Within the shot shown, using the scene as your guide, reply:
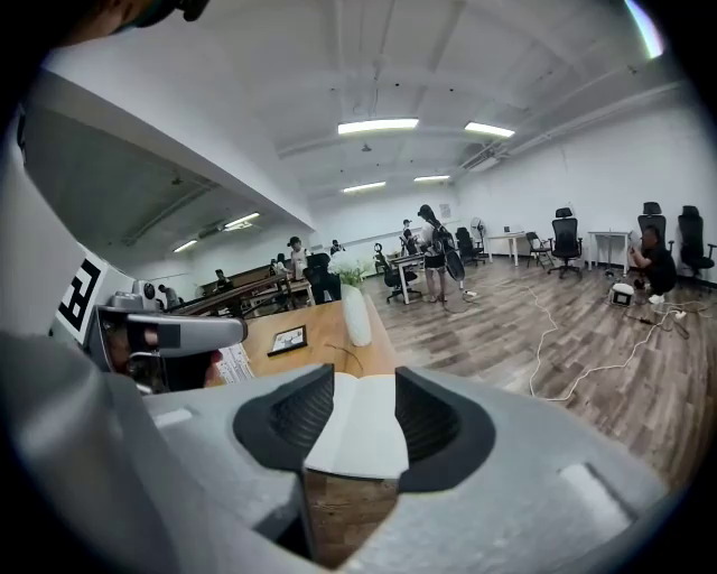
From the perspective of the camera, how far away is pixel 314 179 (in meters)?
4.280

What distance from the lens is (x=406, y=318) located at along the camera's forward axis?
2356 mm

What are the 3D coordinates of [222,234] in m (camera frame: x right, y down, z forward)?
(-4.830, -1.655, 4.708)

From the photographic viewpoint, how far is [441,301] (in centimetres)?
263.9

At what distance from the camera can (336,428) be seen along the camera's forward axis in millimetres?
237

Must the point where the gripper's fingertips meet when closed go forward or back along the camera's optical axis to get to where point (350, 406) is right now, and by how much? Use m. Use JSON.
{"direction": "forward", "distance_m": 0.179}

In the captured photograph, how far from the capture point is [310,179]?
4245mm

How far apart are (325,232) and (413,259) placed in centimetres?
353.9

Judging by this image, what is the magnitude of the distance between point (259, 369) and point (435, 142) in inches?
212.42

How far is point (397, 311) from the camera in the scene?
2.724m

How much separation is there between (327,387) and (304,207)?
16.875 feet

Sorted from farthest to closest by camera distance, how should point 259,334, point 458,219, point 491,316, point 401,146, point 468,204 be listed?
point 458,219, point 468,204, point 401,146, point 491,316, point 259,334

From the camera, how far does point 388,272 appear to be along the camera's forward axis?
3104mm

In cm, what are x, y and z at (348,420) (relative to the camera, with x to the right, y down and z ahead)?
(-2.5, 24.6, 25.2)

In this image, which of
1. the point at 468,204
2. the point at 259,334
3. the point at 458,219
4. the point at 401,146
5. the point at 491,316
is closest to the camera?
the point at 259,334

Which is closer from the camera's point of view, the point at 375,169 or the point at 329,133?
the point at 329,133

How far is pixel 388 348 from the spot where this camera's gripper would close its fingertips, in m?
0.403

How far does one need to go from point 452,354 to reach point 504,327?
0.718 m

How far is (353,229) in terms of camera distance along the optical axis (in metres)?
5.516

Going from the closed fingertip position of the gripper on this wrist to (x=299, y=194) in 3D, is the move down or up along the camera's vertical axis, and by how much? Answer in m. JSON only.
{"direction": "up", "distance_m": 2.476}

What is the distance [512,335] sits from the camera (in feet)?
4.244

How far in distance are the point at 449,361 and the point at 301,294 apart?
8.994 feet

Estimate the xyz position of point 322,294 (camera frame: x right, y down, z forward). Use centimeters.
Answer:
(-58.7, 16.0, 237.2)

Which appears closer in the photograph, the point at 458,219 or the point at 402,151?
the point at 402,151

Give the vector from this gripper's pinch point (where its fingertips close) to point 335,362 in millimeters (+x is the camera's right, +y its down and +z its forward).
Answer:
(-72, 176, 351)

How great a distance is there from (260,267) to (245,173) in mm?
4187

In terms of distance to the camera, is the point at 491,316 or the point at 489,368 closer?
the point at 489,368
